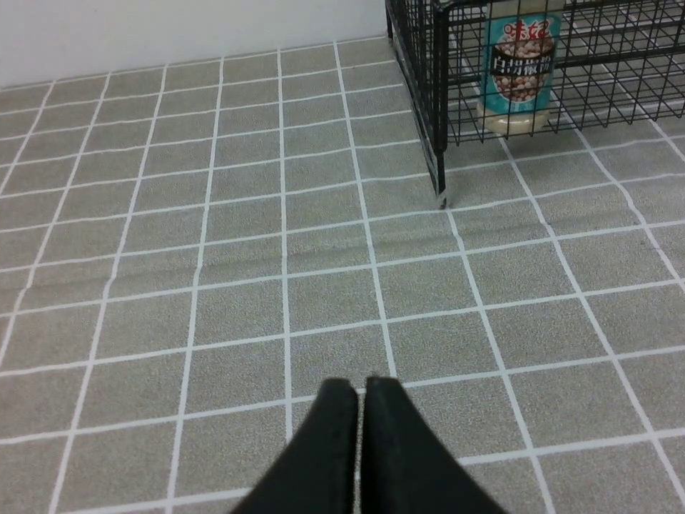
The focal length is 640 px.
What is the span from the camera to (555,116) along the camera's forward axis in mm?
449

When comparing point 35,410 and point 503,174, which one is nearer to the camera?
point 35,410

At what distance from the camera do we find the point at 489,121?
42.0 cm

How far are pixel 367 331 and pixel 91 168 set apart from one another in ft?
0.837

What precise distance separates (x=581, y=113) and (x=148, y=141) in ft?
1.020

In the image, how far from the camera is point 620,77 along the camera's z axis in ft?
1.579

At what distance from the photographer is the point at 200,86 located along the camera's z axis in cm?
53.8

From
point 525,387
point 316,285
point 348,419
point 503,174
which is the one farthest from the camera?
point 503,174

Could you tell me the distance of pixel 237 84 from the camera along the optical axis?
53.3 centimetres

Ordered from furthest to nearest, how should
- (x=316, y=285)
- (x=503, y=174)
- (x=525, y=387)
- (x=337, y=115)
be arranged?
(x=337, y=115)
(x=503, y=174)
(x=316, y=285)
(x=525, y=387)

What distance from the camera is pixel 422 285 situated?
340 mm

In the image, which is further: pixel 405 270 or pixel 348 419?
pixel 405 270

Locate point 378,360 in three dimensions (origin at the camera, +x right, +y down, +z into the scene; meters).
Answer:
(0.017, 0.049, 0.305)

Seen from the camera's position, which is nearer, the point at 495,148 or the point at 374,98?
the point at 495,148

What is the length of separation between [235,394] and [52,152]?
0.934 feet

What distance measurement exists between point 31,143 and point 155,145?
0.104m

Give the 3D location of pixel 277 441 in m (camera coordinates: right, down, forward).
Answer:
(-0.028, 0.080, 0.278)

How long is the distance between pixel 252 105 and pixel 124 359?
0.827 feet

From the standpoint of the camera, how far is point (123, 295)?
0.357 metres

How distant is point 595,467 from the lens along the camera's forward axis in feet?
0.836

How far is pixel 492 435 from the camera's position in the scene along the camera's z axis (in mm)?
270

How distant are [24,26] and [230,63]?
0.169m

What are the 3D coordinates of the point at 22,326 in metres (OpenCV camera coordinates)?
(-0.171, 0.037, 0.346)
